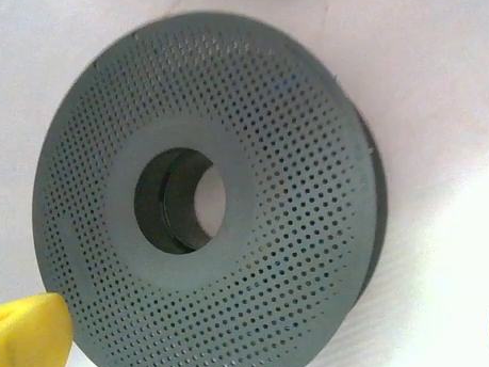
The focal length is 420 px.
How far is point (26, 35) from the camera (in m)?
0.355
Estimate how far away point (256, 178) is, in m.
0.200
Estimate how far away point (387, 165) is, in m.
0.244
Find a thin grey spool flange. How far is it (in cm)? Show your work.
Position in the image: (198, 321)
Endpoints: (97, 363), (310, 54)
Size in the image = √((310 - 97)² + (363 - 54)²) = 375 px
True size ≈ 19.4 cm
Depth = focal length · true size / size in the image = 420 · 19.4 / 375 = 21.7 cm
